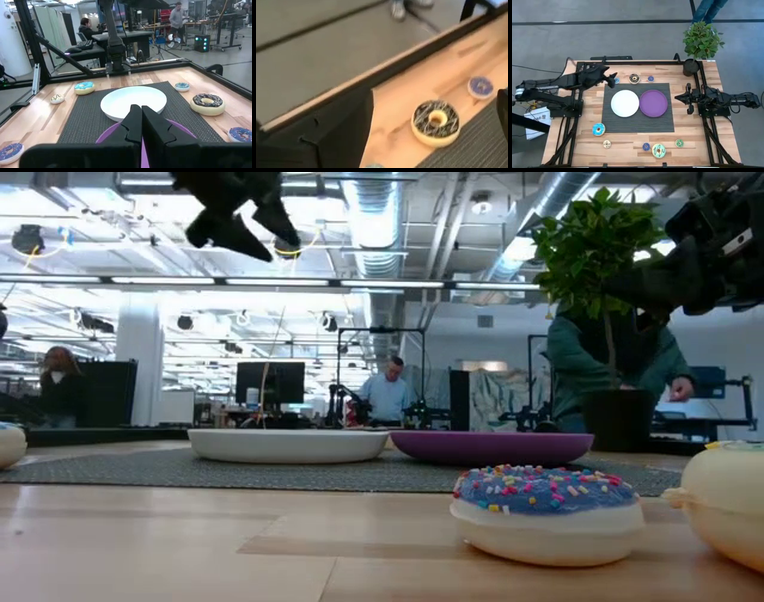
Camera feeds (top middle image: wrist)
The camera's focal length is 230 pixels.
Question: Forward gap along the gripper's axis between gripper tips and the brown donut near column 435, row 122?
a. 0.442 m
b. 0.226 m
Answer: b

